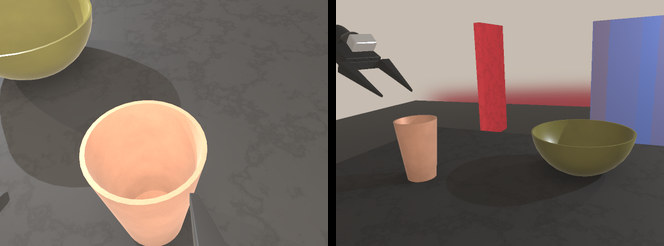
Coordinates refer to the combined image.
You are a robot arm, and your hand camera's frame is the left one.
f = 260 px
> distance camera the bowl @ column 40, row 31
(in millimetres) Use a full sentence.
The bowl @ column 40, row 31 sits 439 mm from the camera.
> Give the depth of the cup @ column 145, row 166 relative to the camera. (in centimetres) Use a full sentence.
The camera sees the cup @ column 145, row 166 at a depth of 23.2 cm.
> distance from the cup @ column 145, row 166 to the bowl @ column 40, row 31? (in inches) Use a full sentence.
The distance separating the cup @ column 145, row 166 and the bowl @ column 40, row 31 is roughly 13.4 in.
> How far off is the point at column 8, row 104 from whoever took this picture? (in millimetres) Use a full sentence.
The camera is separated from the point at column 8, row 104 by 349 mm.
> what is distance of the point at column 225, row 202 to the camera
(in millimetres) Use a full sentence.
The point at column 225, row 202 has a depth from the camera of 252 mm.
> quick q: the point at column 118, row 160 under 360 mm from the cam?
Yes.
